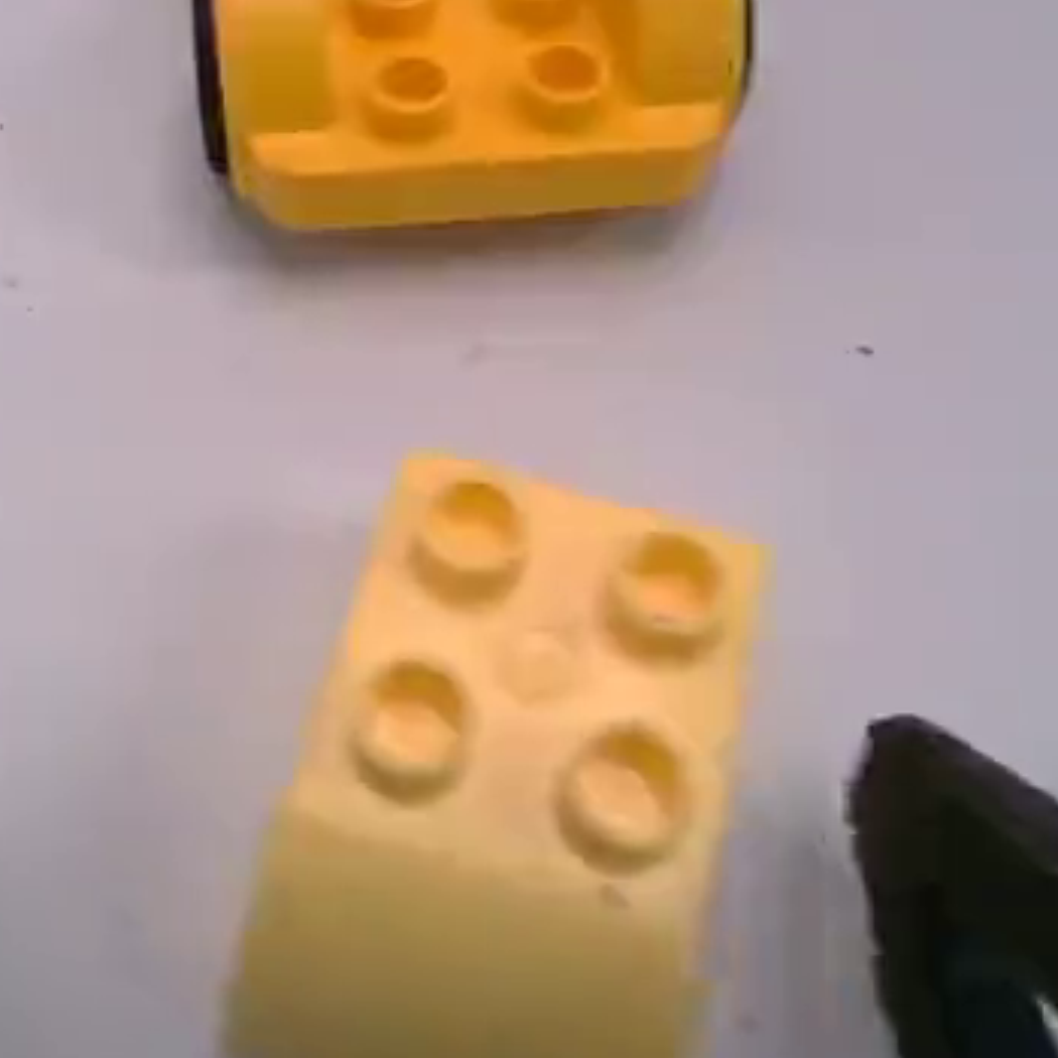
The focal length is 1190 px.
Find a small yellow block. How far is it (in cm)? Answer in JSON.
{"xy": [515, 790], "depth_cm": 7.8}
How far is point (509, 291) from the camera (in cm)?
13.8
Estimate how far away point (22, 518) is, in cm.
12.3
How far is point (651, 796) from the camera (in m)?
0.078
